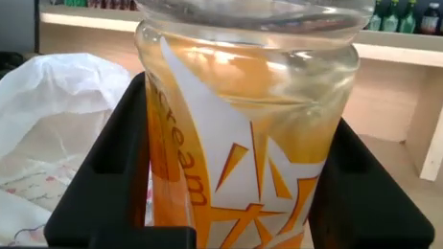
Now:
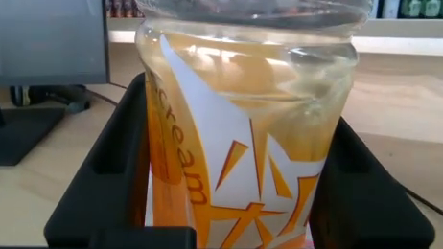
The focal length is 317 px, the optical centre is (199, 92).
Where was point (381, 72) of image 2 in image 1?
hidden
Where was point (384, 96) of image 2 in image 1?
hidden
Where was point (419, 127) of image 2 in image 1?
hidden
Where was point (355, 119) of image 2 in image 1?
hidden
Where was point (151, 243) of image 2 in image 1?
on the gripper
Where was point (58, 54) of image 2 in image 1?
out of view
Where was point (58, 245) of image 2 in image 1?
on the gripper
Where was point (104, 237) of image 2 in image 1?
on the gripper
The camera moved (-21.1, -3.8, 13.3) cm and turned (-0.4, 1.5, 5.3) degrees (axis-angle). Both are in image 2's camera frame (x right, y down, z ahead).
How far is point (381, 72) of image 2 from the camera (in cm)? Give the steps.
In image 1: hidden, so can't triangulate
Estimated depth ~ 46.3 cm
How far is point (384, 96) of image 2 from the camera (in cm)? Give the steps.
In image 1: hidden, so can't triangulate
Estimated depth ~ 47.4 cm
